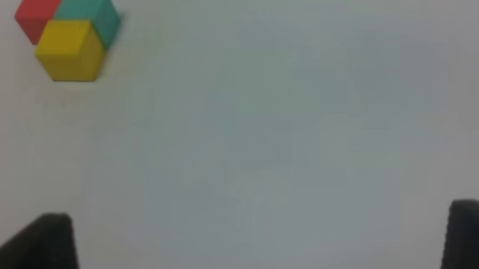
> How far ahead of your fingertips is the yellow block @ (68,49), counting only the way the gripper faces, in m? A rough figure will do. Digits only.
0.30
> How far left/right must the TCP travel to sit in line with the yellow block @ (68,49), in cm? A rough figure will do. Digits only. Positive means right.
-13
